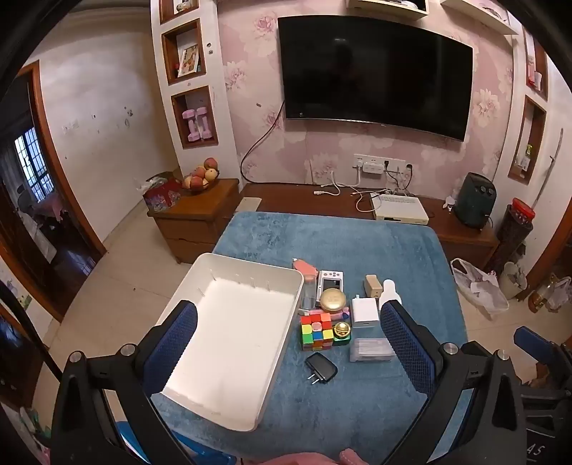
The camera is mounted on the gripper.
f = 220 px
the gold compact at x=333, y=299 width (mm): 52
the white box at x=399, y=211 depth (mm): 1069
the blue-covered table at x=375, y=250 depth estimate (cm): 54
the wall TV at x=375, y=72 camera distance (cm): 81
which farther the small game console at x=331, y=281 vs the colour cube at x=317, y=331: small game console
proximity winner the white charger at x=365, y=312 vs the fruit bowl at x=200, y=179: white charger
